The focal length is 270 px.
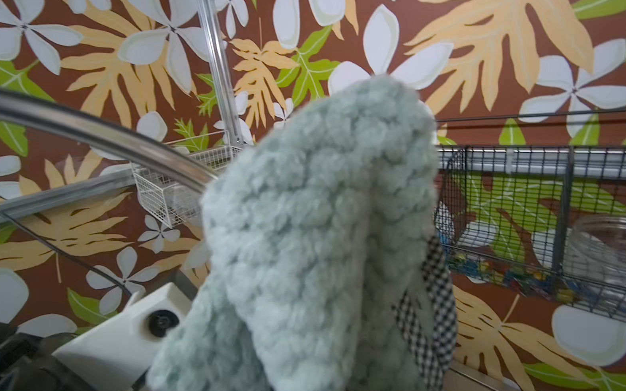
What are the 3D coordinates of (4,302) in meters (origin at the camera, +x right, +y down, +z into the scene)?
(-0.568, 0.184, 0.474)

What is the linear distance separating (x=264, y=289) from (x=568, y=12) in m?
0.44

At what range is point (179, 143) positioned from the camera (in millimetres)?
691

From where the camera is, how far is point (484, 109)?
0.39 m

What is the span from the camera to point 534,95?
350 mm

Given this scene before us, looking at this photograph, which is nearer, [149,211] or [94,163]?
[94,163]

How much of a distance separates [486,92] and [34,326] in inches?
34.81

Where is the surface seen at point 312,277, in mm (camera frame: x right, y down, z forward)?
(0, 18, 61)

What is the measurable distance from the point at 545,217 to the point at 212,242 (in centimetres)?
47.5

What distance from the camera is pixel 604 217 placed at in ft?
1.00

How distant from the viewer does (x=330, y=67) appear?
526mm

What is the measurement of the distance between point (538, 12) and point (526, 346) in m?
0.47

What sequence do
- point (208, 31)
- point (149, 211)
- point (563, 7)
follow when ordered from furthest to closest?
point (208, 31)
point (149, 211)
point (563, 7)

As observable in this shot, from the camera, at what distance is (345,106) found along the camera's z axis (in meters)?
0.07

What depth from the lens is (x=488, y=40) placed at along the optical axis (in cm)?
36.1

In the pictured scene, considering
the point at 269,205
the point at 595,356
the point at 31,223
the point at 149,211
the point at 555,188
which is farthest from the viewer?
the point at 149,211

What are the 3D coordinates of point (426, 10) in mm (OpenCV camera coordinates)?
(164, -250, 393)

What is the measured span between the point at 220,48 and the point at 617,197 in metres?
0.82

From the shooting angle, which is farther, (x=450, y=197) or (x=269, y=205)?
(x=450, y=197)

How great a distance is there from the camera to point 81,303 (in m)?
0.56

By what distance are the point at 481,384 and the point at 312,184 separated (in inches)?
24.78

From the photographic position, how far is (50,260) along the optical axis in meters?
0.52

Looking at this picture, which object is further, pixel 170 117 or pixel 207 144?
pixel 207 144
